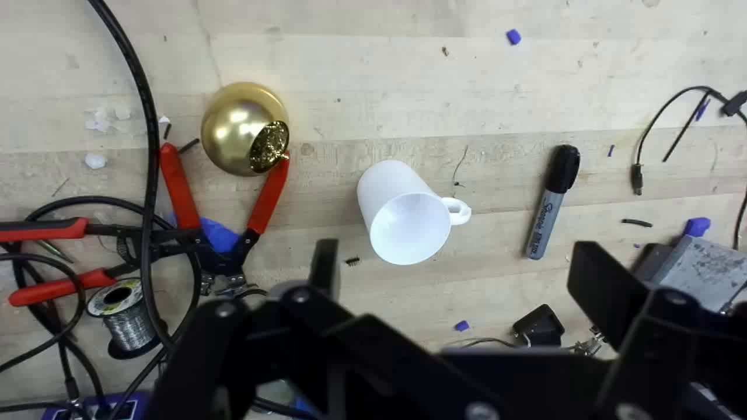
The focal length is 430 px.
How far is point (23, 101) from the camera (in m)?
0.34
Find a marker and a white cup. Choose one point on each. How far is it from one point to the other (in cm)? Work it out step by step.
Marker: at (564, 164), depth ≈ 45.1 cm
White cup: at (411, 216), depth ≈ 36.4 cm
Gap across the image ≈ 17.7 cm
Depth gap = 45.1 − 36.4 = 8.7 cm
Distance = √(gap across the image² + depth gap²) = √(17.7² + 8.7²) = 19.7 cm
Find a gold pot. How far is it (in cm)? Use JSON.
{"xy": [245, 135], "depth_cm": 31.4}
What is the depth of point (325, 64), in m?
0.37
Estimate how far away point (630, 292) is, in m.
0.13
